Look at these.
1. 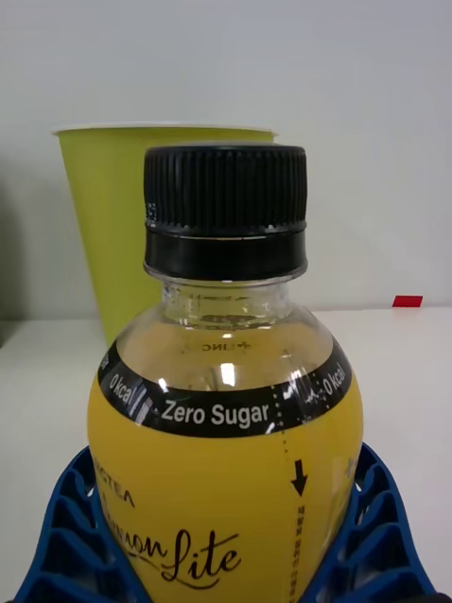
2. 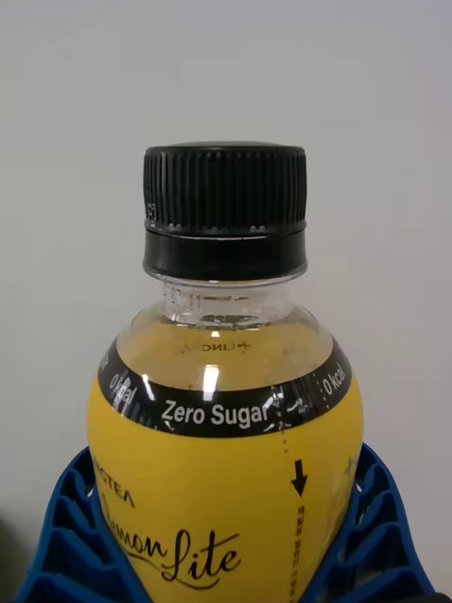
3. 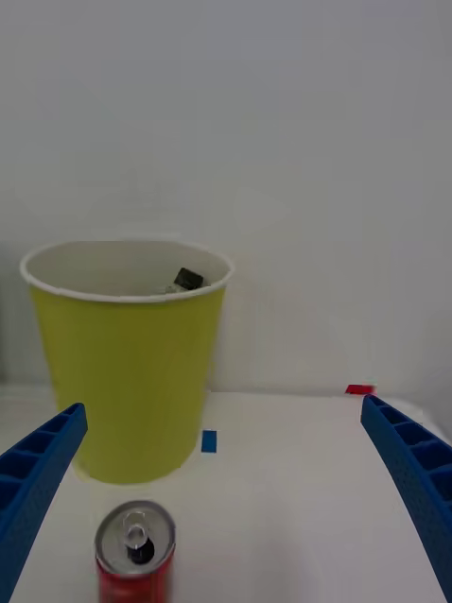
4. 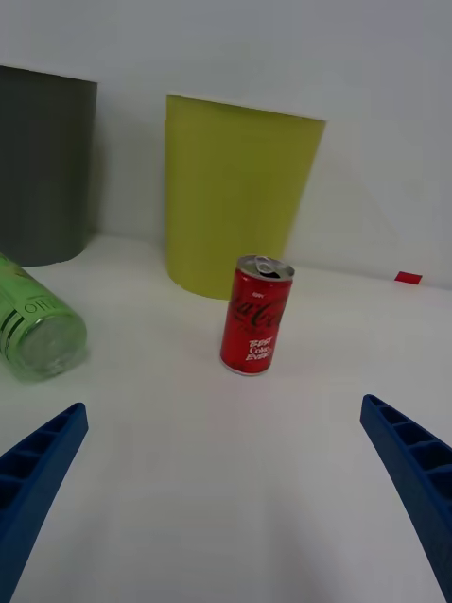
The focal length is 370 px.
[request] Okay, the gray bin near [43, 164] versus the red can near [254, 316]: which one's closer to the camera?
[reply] Of the gray bin near [43, 164] and the red can near [254, 316], the one in front from the camera's view is the red can.
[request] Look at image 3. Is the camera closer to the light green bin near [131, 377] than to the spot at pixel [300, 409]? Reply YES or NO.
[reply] YES
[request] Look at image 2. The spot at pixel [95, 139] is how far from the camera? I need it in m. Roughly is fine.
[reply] From the lens, the spot at pixel [95, 139] is about 0.22 meters away.
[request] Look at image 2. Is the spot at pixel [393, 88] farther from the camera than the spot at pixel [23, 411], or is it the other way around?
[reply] Comparing how far the spot at pixel [393, 88] and the spot at pixel [23, 411] are from the camera, the farther is the spot at pixel [23, 411].
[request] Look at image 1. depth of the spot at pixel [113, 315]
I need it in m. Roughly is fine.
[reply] In camera coordinates, the spot at pixel [113, 315] has a depth of 0.35 meters.
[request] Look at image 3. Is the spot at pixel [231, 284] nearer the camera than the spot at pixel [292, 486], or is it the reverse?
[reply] Of the spot at pixel [231, 284] and the spot at pixel [292, 486], the camera is closer to the spot at pixel [292, 486].
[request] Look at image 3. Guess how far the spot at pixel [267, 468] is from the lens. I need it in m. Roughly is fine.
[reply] By my estimate, the spot at pixel [267, 468] is 0.43 meters from the camera.
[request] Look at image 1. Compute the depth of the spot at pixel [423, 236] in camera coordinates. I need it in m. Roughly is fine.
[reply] Measured from the camera, the spot at pixel [423, 236] is 0.51 meters away.
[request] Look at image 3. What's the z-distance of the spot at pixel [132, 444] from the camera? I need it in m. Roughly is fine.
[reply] Looking through the camera, the spot at pixel [132, 444] is about 0.37 meters away.
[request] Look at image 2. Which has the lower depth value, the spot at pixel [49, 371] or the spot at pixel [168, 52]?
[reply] Between the spot at pixel [49, 371] and the spot at pixel [168, 52], the one that comes first in depth is the spot at pixel [168, 52].
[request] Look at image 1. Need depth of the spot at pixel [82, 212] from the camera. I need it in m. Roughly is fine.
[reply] The spot at pixel [82, 212] sits 0.32 meters from the camera.
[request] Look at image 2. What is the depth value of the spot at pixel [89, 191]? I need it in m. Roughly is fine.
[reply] In camera coordinates, the spot at pixel [89, 191] has a depth of 0.22 meters.
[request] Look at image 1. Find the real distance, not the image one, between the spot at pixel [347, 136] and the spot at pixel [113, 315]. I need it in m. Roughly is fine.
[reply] The vector from the spot at pixel [347, 136] to the spot at pixel [113, 315] has a length of 0.35 meters.
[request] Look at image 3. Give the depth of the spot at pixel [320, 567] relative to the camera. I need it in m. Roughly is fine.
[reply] Measured from the camera, the spot at pixel [320, 567] is 0.33 meters away.
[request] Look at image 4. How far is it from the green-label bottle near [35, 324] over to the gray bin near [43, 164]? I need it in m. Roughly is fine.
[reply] Measured in 3D, the distance from the green-label bottle near [35, 324] to the gray bin near [43, 164] is 0.24 meters.
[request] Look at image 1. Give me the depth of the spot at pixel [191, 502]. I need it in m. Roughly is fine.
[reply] Looking through the camera, the spot at pixel [191, 502] is about 0.11 meters away.
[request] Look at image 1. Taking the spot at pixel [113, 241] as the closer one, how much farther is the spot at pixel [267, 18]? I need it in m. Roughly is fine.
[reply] The offset in depth of the spot at pixel [267, 18] relative to the spot at pixel [113, 241] is 0.09 meters.
